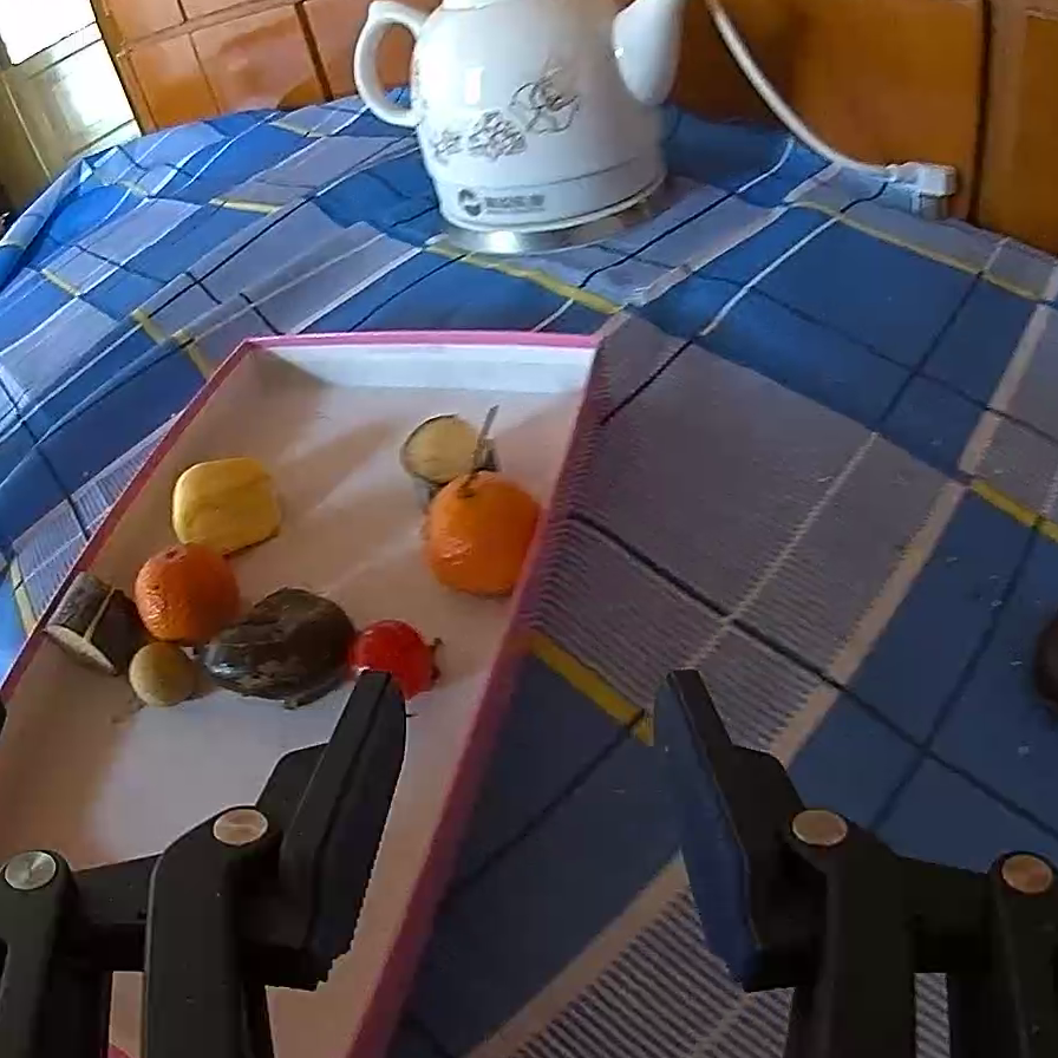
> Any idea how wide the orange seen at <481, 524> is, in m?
about 0.035 metres
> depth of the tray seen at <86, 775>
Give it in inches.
about 8.7 inches
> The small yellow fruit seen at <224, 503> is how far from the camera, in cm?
about 27.2 centimetres
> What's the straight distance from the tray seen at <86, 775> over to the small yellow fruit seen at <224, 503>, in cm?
about 12.2 centimetres
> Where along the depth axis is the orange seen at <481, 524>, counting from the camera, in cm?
about 22.7 centimetres
